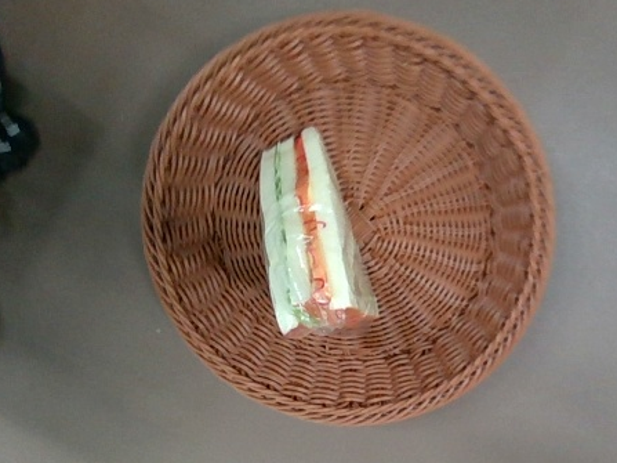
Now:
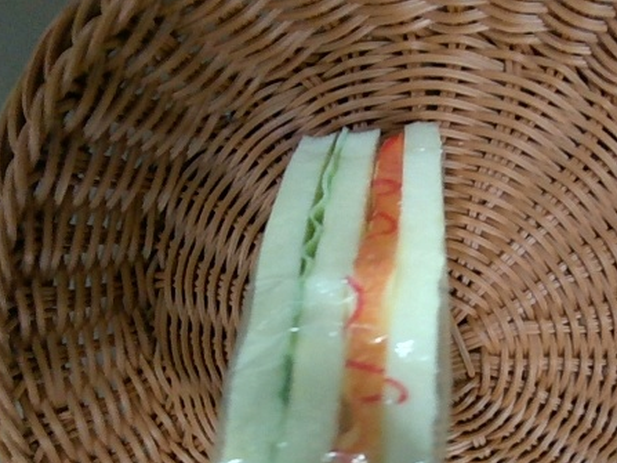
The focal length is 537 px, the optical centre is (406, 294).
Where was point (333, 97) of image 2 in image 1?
[269, 131]
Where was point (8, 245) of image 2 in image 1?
[161, 239]
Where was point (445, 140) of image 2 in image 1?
[322, 131]
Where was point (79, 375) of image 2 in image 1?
[203, 294]
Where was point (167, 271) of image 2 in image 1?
[224, 238]
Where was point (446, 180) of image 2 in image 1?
[328, 147]
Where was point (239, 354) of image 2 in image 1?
[268, 232]
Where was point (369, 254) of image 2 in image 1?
[299, 183]
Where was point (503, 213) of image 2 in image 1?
[362, 154]
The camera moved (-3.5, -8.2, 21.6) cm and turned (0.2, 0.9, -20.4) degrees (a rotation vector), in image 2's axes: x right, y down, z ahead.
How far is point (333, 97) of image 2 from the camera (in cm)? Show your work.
Match in image 1: (269, 131)
Lens distortion: small
Without the rotation = (269, 131) rotated by (-0.2, -0.9, 20.4) degrees = (326, 93)
Parallax in x = 326 - 333 = -7 px, too small to triangulate
Depth by eye ≈ 18.3 cm
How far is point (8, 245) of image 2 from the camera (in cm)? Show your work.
Match in image 1: (161, 239)
Lens distortion: small
Without the rotation = (161, 239) rotated by (-0.2, -0.9, 20.4) degrees = (186, 157)
Parallax in x = 186 - 8 = 178 px
Pixels from centre = 186 - 406 = -220 px
Depth = (focal length · move right - pixels from centre · move ahead) / parallax = (537 · (-3.5) - (-220) · 21.6) / 178 = (-1879.5 - (-4752)) / 178 = 2872.5 / 178 = 16.1 cm
